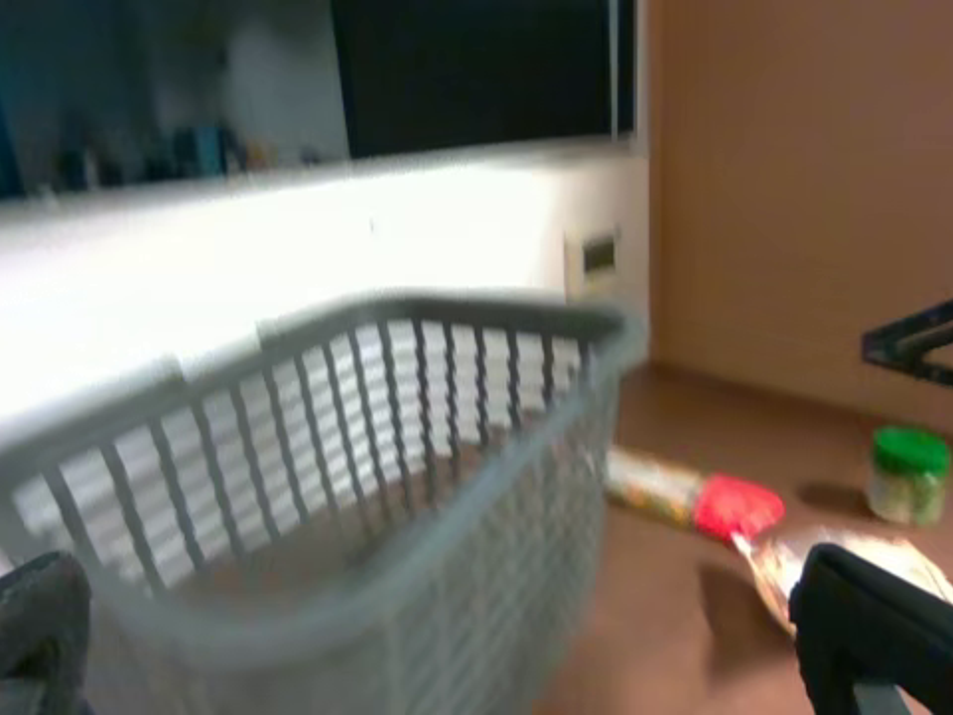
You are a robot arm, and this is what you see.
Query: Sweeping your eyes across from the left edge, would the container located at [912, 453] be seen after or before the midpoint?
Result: after
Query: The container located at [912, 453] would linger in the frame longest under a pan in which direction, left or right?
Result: right
